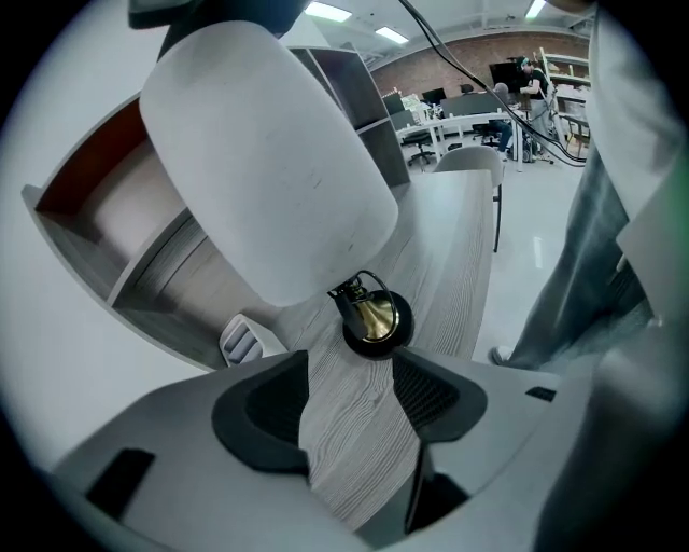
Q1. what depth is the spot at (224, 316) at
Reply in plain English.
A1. 0.353 m or so.

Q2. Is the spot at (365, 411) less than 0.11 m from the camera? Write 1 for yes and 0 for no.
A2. 0

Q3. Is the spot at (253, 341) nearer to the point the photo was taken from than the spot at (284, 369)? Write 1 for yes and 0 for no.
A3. 0

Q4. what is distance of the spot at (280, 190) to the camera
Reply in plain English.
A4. The depth is 0.071 m.

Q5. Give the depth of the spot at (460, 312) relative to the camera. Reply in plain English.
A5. Close to 0.252 m.

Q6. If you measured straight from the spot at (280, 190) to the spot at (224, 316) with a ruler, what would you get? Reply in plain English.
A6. 0.423 m or so.

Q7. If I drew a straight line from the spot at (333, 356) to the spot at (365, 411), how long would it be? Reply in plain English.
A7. Close to 0.119 m.

